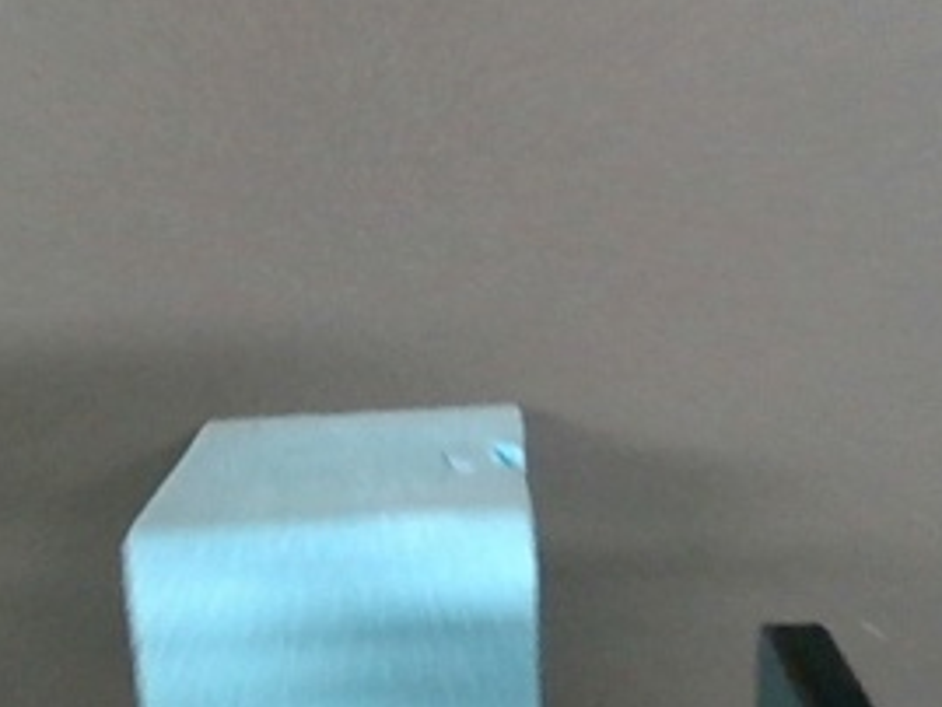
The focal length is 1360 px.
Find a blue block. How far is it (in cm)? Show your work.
Pixel: (330, 572)
Edge pixels: (138, 680), (537, 660)
Span in the image = sqrt((537 - 138)^2 + (680 - 660)^2) = 400 px
Real span: about 5.3 cm
Distance = focal length * real span / span in the image = 1360 * 5.3 / 400 = 18.0 cm
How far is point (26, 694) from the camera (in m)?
0.26
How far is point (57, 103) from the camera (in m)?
0.25
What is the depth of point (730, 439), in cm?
25.5
